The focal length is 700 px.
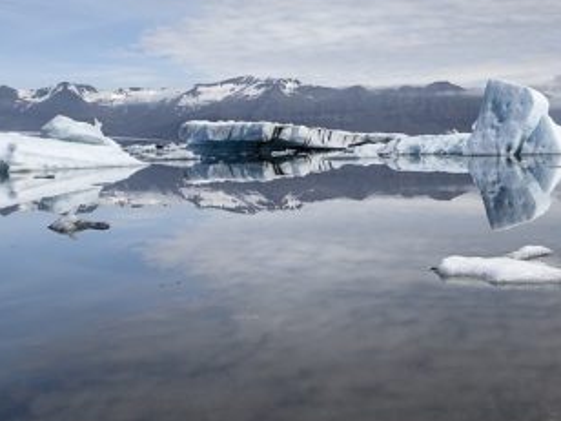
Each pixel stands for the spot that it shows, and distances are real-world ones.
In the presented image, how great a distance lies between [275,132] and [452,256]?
36404 millimetres

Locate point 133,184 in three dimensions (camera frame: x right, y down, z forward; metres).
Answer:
(-4.20, -0.88, 23.93)

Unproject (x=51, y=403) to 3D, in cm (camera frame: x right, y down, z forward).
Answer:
(-121, 107, 471)

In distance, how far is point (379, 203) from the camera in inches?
597

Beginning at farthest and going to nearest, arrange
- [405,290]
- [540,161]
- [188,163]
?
1. [188,163]
2. [540,161]
3. [405,290]

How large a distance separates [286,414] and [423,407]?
0.73 metres

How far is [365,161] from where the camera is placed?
124 ft

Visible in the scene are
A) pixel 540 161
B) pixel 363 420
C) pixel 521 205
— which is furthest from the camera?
pixel 540 161

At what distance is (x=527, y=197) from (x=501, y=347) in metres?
11.2

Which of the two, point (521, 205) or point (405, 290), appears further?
point (521, 205)

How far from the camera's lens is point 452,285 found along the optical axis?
22.2 feet

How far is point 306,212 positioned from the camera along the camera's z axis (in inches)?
556

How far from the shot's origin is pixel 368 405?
158 inches

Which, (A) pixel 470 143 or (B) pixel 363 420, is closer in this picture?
(B) pixel 363 420

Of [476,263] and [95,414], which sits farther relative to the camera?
[476,263]

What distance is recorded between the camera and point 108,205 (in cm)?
1703

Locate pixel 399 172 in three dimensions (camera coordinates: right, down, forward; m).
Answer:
(4.60, -1.42, 26.83)

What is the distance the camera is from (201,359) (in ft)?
17.0

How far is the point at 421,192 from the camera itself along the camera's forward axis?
17406 mm

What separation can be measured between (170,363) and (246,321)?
1.05 meters

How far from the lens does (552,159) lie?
33.1 m

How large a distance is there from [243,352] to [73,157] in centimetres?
2883

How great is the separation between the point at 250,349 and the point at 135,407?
1072 mm
